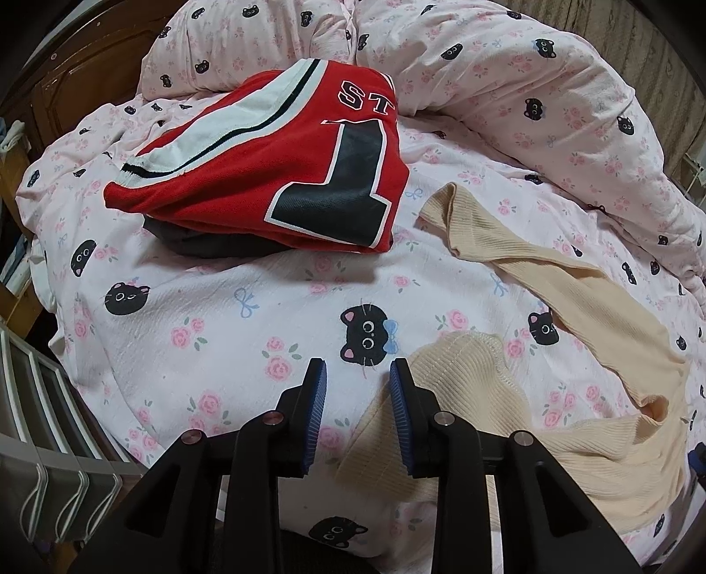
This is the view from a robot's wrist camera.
1. What's the distance between the surface at (381, 517) and the surface at (230, 409), in cm?
approximately 8.9 cm
2. Compute the norm of the vector from the surface at (547, 303) to the surface at (263, 322). Give it in cm.
approximately 19.0 cm
3. Need depth of the surface at (230, 409) from the camera. Give it in cm.
approximately 11.4 cm
4. How far is the surface at (303, 126) to the surface at (290, 446), in cm?
approximately 17.0 cm
5. The surface at (303, 126) is how far from the camera, in cm?
approximately 14.4 cm
6. What distance separates the surface at (263, 322) from the camera, in cm?
approximately 14.0 cm
7. Would you say the surface at (547, 303) or the surface at (290, 446) is farther from the camera?
the surface at (547, 303)
